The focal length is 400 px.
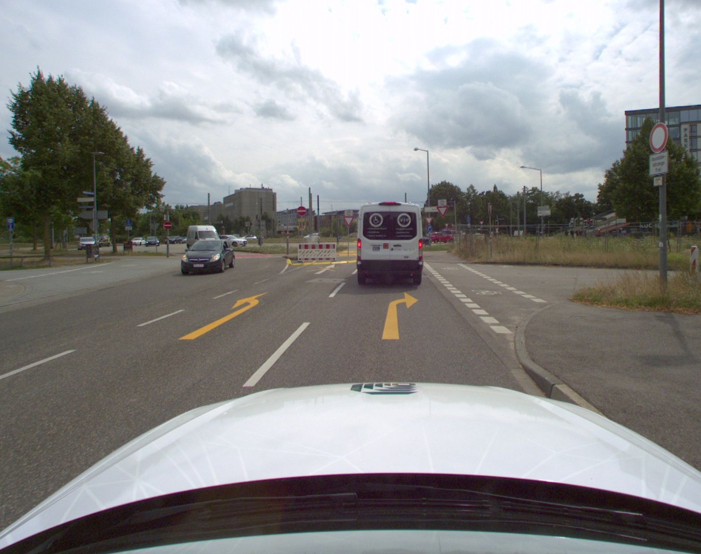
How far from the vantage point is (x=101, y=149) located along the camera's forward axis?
2649 cm

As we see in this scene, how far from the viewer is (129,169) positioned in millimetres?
37676

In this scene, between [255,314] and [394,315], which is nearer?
[394,315]

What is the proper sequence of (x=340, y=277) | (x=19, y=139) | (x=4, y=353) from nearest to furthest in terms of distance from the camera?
(x=4, y=353), (x=340, y=277), (x=19, y=139)

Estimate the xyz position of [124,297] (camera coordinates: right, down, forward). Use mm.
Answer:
(-6045, 488, 11357)

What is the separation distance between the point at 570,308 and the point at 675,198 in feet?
155

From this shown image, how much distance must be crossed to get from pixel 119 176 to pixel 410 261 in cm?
3871

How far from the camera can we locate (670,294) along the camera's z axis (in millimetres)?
7390

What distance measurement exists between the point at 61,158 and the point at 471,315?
26.6 m

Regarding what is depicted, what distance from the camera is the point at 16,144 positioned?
84.3 feet

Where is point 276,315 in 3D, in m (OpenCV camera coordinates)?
(-1.41, 0.71, 8.04)

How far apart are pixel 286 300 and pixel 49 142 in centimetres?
2377

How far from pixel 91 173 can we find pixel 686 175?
5736 cm

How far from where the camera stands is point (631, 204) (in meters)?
42.8

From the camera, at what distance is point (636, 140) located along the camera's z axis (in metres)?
44.9

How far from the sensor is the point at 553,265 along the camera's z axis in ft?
60.2

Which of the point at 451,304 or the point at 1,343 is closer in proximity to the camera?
the point at 1,343

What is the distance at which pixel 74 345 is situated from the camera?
6.47 meters

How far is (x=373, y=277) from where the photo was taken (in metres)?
12.3

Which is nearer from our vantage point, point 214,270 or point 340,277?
point 340,277

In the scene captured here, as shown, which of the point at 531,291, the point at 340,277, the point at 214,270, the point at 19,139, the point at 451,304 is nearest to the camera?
the point at 451,304

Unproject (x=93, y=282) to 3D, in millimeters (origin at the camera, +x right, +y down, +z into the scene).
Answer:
(-9438, 129, 15594)

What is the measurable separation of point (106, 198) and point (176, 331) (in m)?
33.8
